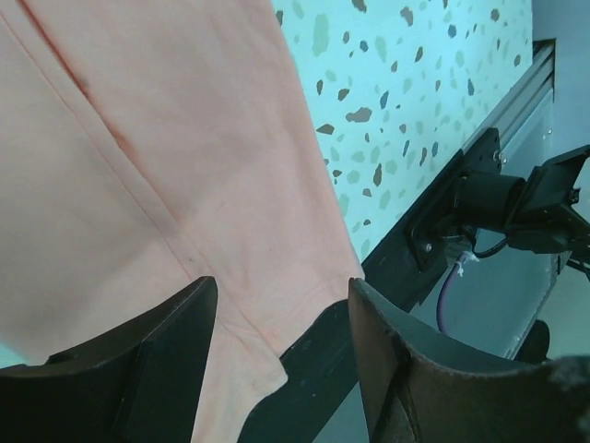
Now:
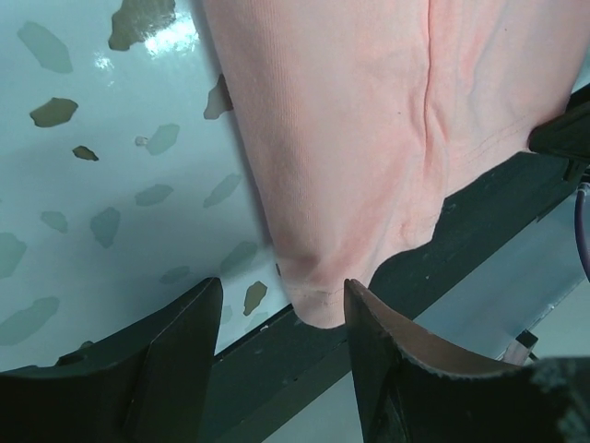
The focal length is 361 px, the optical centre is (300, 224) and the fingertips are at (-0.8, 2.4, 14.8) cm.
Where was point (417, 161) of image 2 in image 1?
[238, 348]
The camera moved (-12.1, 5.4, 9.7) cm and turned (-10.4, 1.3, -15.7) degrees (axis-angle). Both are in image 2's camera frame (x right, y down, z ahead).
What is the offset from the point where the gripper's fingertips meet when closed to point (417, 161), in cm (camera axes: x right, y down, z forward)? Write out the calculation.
In image 1: (238, 348)
Lens distortion: small
Corrected for the turn = (238, 348) rotated by (10.4, -1.3, 15.7) degrees = (211, 258)
Shift in x = 211 − 417 = -206 px
Pixels from centre = 211 − 300 = -89 px
Depth = (focal length × move right − pixels from centre × move ahead) / shift = (361 × (-12.1) − (-89) × 9.7) / (-206) = (-4368.1 − (-863.3)) / (-206) = -3504.8 / (-206) = 17.0 cm
Right of the camera = (x − centre x) × depth / focal length = (417 − 300) × 17.0 / 361 = 5.5 cm
Down from the camera = (y − centre y) × depth / focal length = (161 − 224) × 17.0 / 361 = -3.0 cm
Offset = (right, down, depth) − fingertips = (5.5, -3.0, 17.0) − (-0.8, 2.4, 14.8) = (6.3, -5.4, 2.2) cm
Between the fingers? no
